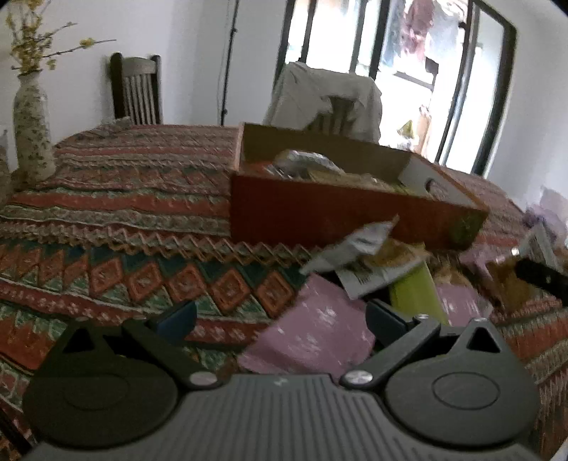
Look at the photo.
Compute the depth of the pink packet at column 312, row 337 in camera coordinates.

From the viewpoint of this photo, the pink packet at column 312, row 337 is 15.5 cm away.

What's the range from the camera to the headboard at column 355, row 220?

I don't see a headboard.

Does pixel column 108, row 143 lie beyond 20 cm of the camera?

yes

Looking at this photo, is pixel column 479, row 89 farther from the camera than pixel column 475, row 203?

yes

